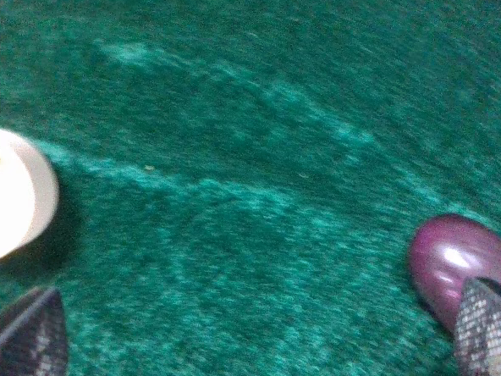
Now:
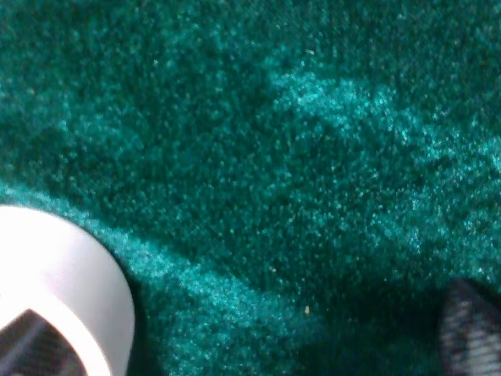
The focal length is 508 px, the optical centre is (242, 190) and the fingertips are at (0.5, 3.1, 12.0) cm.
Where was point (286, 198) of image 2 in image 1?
[126, 110]
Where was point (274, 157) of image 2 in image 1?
[113, 89]
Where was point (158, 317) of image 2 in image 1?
[73, 188]
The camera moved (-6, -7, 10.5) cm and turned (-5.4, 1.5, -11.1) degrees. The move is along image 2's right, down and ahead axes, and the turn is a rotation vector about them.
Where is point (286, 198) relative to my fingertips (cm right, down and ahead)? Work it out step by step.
In image 1: (126, 110)
Lens distortion: small
Without the rotation = (126, 110) rotated by (5.4, -1.5, 11.1) degrees = (132, 37)
Shift in y = 37 − 198 = -161 px
Pixels from centre = 37 − 190 = -153 px
Depth = (focal length × move down − pixels from centre × move ahead) / shift = (508 × (-7) − (-153) × 10.5) / (-161) = (-3556 − (-1606.5)) / (-161) = -1949.5 / (-161) = 12.1 cm
Right of the camera = (x − centre x) × depth / focal length = (286 − 242) × 12.1 / 508 = 1.0 cm
Down from the camera = (y − centre y) × depth / focal length = (198 − 190) × 12.1 / 508 = 0.2 cm
From the fingertips = (right, down, depth) − fingertips = (1.0, 0.2, 12.1) − (0.5, 3.1, 12.0) = (0.5, -2.9, 0.1) cm
Would the fingertips close on that exact spot? no
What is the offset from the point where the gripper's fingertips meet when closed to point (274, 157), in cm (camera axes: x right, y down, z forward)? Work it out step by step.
In image 1: (113, 89)
Lens distortion: small
Without the rotation = (113, 89) rotated by (5.4, -1.5, 11.1) degrees = (123, 12)
Shift in x = 123 − 274 = -151 px
Pixels from centre = 123 − 242 = -119 px
Depth = (focal length × move right − pixels from centre × move ahead) / shift = (508 × (-6) − (-119) × 10.5) / (-151) = (-3048 − (-1249.5)) / (-151) = -1798.5 / (-151) = 11.9 cm
Right of the camera = (x − centre x) × depth / focal length = (274 − 242) × 11.9 / 508 = 0.7 cm
Down from the camera = (y − centre y) × depth / focal length = (157 − 190) × 11.9 / 508 = -0.8 cm
From the fingertips = (right, down, depth) − fingertips = (0.7, -0.8, 11.9) − (0.5, 3.1, 12.0) = (0.2, -3.9, -0.1) cm
Would the fingertips close on that exact spot? no
